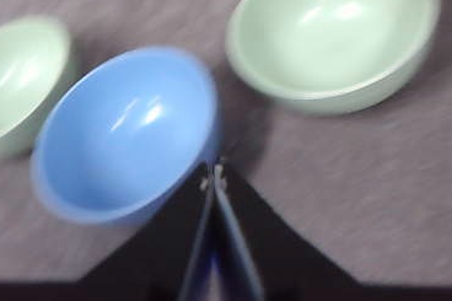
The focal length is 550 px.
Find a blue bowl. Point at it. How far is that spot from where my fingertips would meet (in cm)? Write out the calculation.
Where the fingertips would meet: pixel (214, 176), depth: about 13.4 cm
Blue bowl: pixel (127, 133), depth: about 43.6 cm
Forward = object depth - fingertip depth = 43.6 - 13.4 = 30.2 cm
Right of the fingertips: about -6.9 cm
Down from the fingertips: about 2.5 cm
Total distance = sqrt(forward^2 + right^2 + down^2) = sqrt(30.2^2 + (-6.9)^2 + 2.5^2) = 31.1 cm
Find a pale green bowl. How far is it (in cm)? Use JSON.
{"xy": [332, 31], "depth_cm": 42.6}
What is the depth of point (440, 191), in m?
0.321
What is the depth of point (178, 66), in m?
0.405
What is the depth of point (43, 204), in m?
0.436
